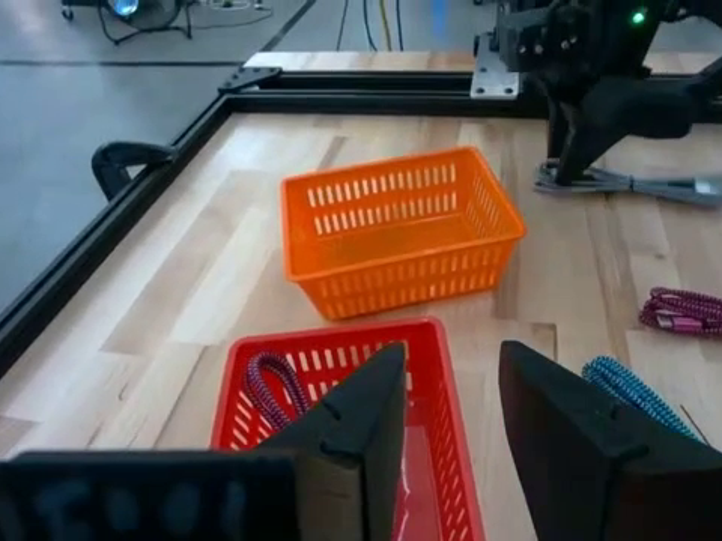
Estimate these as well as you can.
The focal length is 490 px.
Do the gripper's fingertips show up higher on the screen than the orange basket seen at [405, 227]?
No.

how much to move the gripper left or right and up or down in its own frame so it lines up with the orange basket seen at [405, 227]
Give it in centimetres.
The sideways and vertical offset from the gripper's axis to the orange basket seen at [405, 227] is 1.3 cm to the left and 4.5 cm down.

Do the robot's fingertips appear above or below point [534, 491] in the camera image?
In the camera image, the robot's fingertips are above point [534, 491].

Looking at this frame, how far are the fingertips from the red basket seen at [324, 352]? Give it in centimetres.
About 16.5 cm from the red basket seen at [324, 352].

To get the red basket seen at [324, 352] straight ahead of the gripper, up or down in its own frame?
In the tool frame, pointing straight at the red basket seen at [324, 352] requires the gripper to move down.

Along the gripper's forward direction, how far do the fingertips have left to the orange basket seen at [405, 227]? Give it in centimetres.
Close to 29.2 cm.

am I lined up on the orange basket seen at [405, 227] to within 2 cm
No.

